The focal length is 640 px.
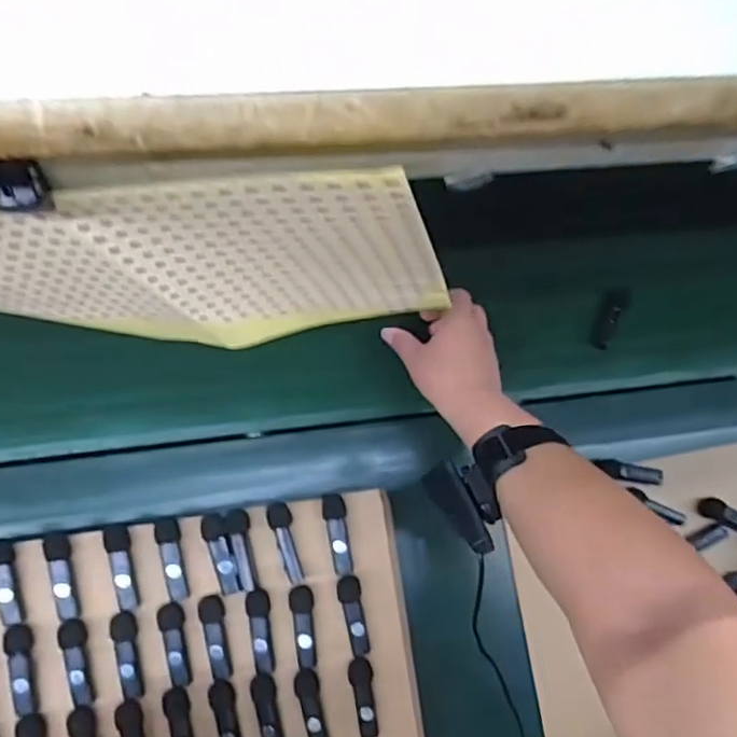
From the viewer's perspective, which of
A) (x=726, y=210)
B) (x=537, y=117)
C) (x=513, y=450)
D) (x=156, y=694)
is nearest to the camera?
(x=537, y=117)

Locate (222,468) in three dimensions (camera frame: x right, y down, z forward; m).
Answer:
(-0.134, 0.094, 0.586)

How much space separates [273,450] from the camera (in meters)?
0.585

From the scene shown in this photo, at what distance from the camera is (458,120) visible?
6.35 inches

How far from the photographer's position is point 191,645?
0.478 m

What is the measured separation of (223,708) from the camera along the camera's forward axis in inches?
18.48

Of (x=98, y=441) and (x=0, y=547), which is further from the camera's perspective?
(x=98, y=441)

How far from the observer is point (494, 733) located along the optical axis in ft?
1.892

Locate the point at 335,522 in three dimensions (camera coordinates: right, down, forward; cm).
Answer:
(-2.7, 12.6, 50.9)

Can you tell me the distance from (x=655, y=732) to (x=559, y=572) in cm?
10.8

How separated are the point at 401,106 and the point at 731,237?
2.682ft

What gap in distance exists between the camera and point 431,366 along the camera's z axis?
52.2cm

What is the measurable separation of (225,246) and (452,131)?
120mm

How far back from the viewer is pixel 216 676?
0.474 meters

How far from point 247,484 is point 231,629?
0.141m

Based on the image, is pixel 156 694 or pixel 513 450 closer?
pixel 513 450

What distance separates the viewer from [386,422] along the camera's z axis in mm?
574

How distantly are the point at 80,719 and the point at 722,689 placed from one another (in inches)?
17.28

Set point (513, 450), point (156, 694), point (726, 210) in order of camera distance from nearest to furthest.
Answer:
point (513, 450)
point (156, 694)
point (726, 210)

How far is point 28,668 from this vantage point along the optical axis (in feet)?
1.519

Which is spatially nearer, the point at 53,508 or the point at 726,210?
the point at 53,508

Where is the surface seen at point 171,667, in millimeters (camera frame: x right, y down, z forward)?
(-151, 230, 469)

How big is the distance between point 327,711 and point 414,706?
79mm
